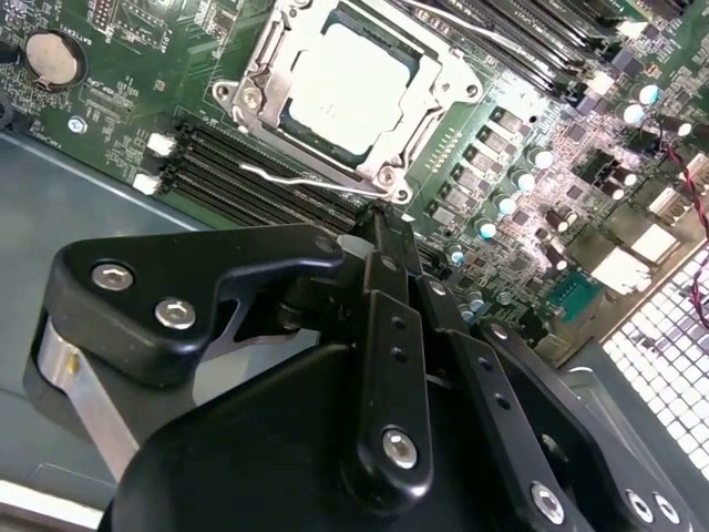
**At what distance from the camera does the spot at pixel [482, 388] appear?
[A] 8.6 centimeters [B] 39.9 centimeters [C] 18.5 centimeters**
A

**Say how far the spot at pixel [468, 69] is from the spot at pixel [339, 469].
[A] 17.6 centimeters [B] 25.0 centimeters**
A

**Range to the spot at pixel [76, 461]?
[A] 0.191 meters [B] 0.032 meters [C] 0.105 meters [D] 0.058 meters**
C

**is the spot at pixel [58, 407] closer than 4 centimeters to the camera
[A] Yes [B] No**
B

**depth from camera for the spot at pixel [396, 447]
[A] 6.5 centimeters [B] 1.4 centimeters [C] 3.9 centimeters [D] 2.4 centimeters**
A

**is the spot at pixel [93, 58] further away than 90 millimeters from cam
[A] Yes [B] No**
A

